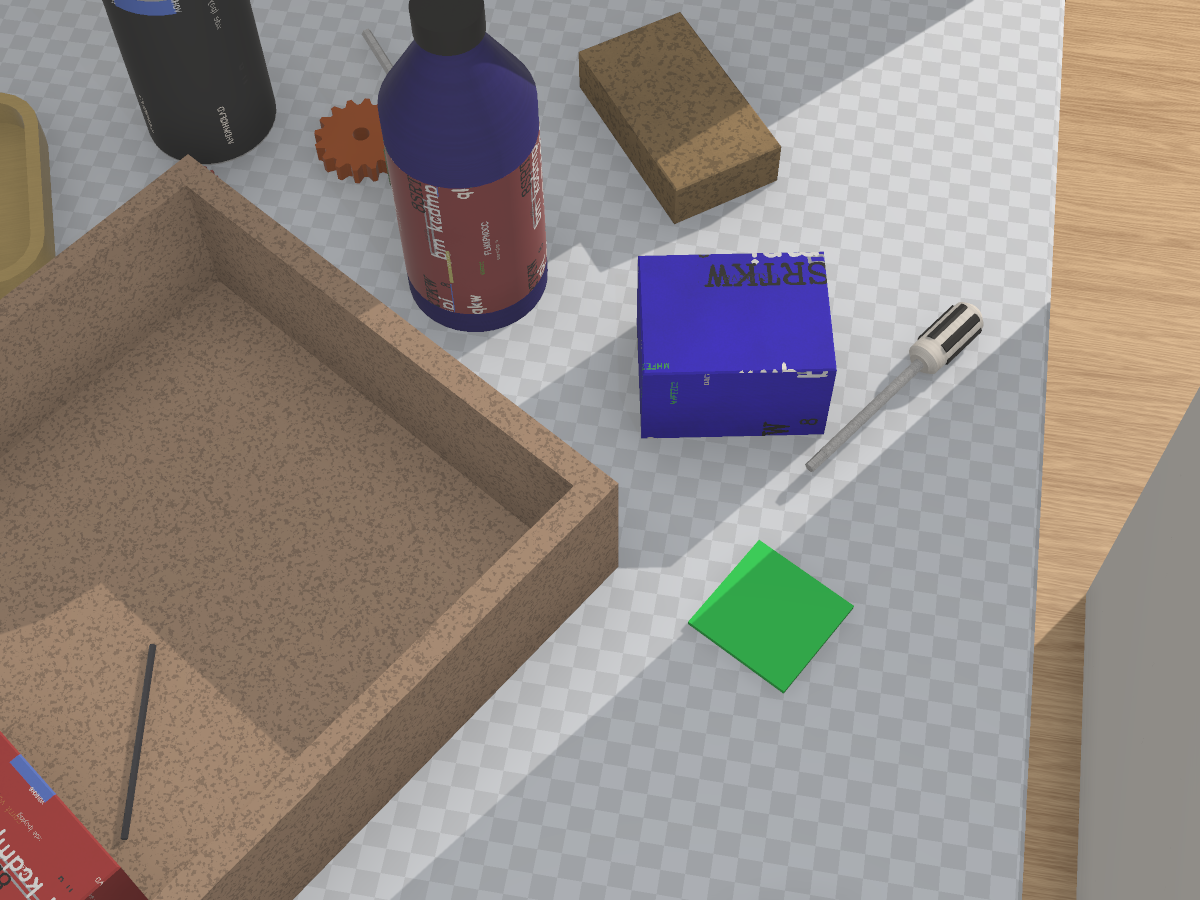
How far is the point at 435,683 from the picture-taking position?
0.657 metres

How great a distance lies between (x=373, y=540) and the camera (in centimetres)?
75.4

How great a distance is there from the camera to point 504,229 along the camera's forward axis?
75.3 centimetres

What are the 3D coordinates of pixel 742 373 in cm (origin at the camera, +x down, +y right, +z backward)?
(-3.3, 6.2, -73.6)

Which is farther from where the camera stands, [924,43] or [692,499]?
[924,43]

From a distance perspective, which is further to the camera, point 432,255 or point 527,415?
point 432,255

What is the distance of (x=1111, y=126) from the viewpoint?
1.948m

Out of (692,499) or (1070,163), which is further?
(1070,163)

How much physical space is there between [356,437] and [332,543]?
55mm

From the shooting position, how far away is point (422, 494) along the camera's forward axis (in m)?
0.766

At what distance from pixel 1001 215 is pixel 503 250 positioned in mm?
257

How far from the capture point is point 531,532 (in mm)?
674

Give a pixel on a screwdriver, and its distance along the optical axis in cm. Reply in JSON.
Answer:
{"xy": [922, 359], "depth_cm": 78.7}

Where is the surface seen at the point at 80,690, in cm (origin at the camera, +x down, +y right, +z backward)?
(10.2, -21.9, -71.9)

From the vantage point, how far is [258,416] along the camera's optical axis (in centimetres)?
78.7

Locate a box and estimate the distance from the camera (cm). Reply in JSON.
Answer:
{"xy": [734, 345], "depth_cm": 74.2}

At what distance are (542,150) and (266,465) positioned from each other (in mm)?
223

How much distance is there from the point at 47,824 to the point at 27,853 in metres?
0.012

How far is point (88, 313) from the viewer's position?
765 mm
